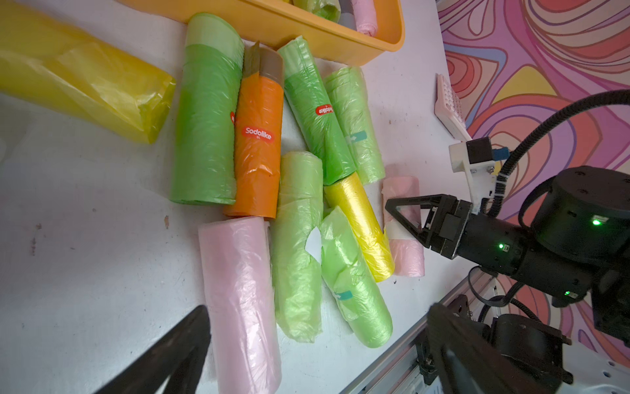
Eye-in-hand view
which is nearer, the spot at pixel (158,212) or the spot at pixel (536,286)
The spot at pixel (158,212) is the nearer one.
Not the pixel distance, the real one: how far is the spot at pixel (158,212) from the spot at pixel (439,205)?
About 11.8 inches.
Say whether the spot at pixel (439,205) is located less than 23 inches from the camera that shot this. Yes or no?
Yes
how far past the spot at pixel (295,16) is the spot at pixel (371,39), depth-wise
Close to 2.5 inches.
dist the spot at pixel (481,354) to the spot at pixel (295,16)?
About 9.3 inches.
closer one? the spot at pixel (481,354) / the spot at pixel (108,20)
The spot at pixel (481,354) is nearer the lens.
